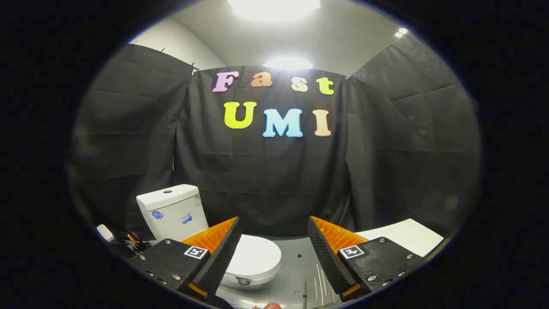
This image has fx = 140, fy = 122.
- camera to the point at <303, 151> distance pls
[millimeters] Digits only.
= 1204
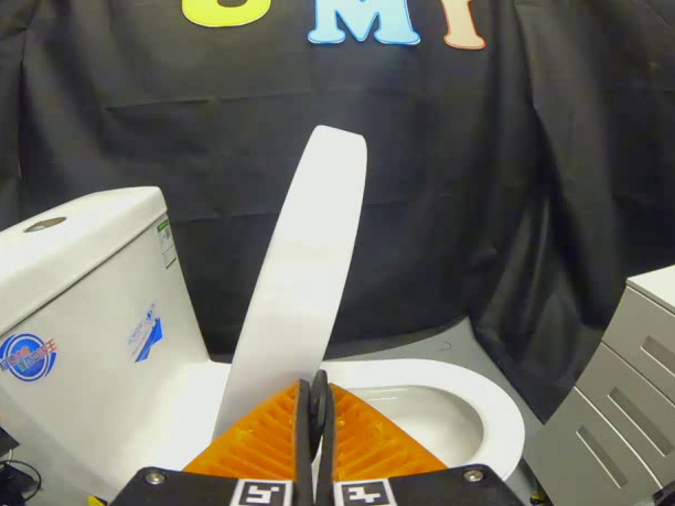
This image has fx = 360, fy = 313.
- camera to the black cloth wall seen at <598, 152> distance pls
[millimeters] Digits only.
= 825
